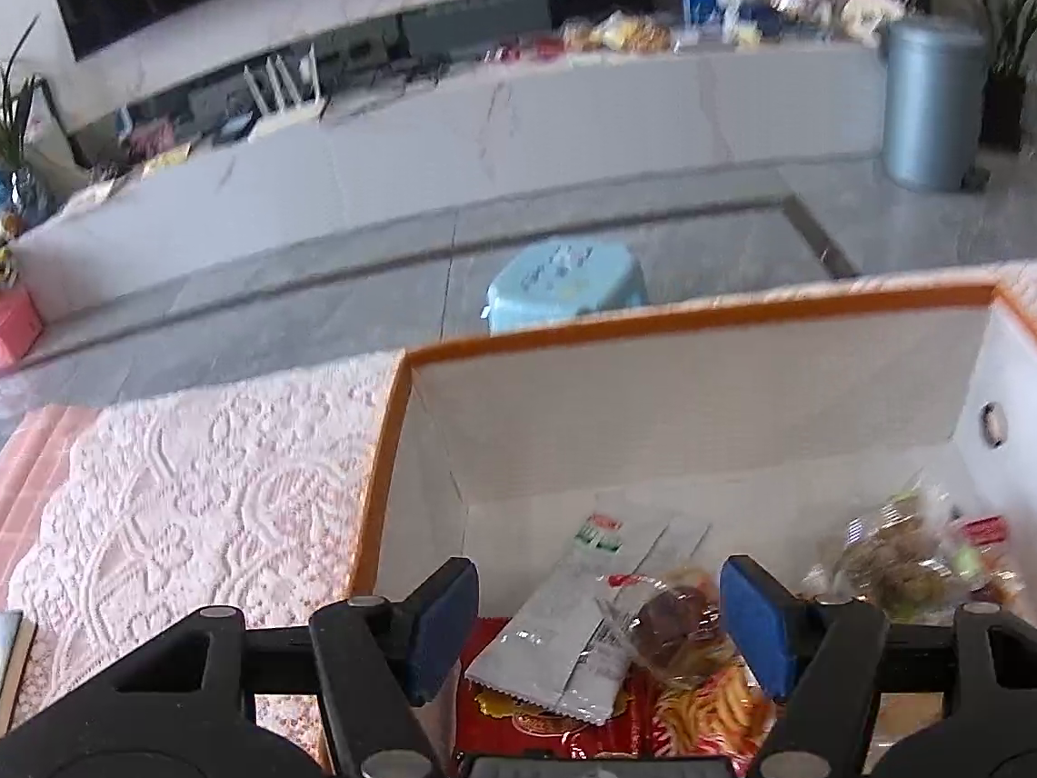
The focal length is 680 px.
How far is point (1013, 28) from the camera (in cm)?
133.4
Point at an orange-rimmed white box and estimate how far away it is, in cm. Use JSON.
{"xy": [769, 420], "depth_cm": 33.5}
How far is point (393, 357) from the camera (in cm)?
48.4
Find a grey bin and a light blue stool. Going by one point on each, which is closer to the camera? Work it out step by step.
Grey bin: pixel (936, 59), depth ≈ 119.5 cm
Light blue stool: pixel (557, 280), depth ≈ 101.7 cm
Comparison: 101.7 < 119.5
Closer: light blue stool
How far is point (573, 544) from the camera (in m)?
0.33
